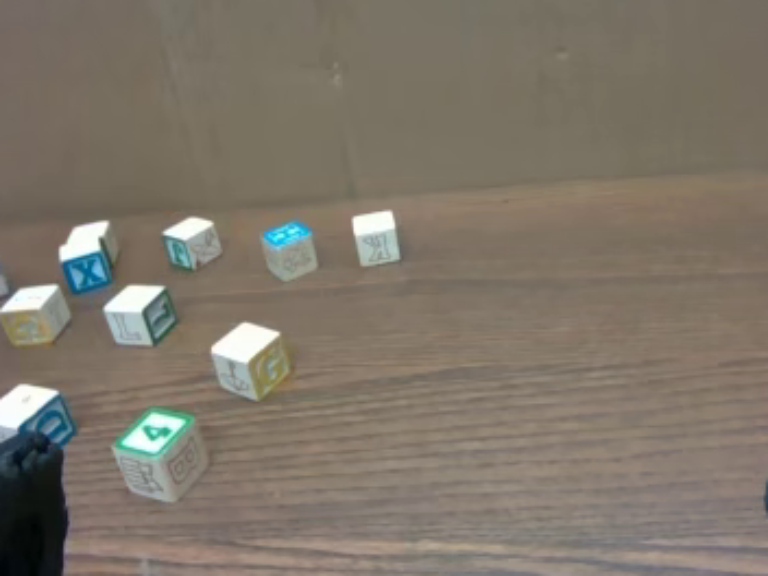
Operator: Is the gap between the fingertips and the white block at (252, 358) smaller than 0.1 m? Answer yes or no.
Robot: no
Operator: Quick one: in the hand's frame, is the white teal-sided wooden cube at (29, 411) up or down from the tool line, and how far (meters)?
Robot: down 0.180 m
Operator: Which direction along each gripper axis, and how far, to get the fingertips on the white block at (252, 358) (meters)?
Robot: left 0.102 m / down 0.166 m / forward 0.254 m
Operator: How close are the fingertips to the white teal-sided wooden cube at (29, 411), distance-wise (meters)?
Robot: around 0.360 m
